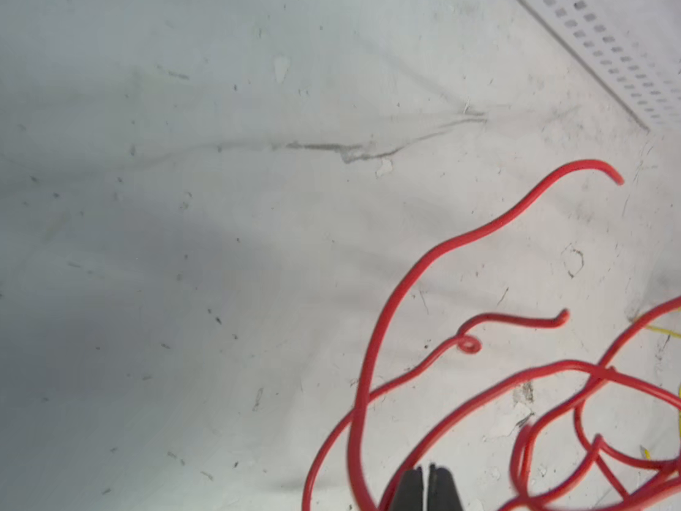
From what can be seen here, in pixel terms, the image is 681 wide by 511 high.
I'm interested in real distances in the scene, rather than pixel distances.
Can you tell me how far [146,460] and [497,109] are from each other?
21.7 cm

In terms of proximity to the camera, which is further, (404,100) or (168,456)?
(404,100)

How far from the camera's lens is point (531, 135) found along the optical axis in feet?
0.776

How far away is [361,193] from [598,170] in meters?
0.198

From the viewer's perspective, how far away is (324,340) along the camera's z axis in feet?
0.557

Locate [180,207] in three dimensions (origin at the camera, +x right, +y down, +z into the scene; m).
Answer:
(-0.051, -0.015, 0.152)

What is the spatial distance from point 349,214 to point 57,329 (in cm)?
10.0

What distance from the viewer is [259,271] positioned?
162mm

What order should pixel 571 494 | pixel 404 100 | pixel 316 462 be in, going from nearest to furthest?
pixel 316 462, pixel 404 100, pixel 571 494

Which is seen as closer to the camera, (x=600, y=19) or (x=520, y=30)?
(x=600, y=19)

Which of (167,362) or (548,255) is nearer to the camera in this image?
(167,362)

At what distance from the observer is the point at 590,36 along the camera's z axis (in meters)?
0.230

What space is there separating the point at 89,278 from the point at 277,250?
0.055 m

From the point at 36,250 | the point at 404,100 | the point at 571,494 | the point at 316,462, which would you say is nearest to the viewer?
the point at 36,250

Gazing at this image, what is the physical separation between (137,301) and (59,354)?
0.022 m

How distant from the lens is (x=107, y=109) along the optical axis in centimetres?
14.6

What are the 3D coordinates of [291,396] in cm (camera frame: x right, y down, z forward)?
(-1.7, 5.0, 16.3)

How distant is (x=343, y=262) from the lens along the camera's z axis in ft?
0.577

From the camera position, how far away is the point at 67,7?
144 millimetres

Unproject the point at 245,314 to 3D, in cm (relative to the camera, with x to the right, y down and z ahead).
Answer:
(-3.2, 2.0, 15.8)

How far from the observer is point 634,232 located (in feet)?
0.934

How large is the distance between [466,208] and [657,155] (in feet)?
0.784

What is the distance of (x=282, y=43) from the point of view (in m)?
0.172
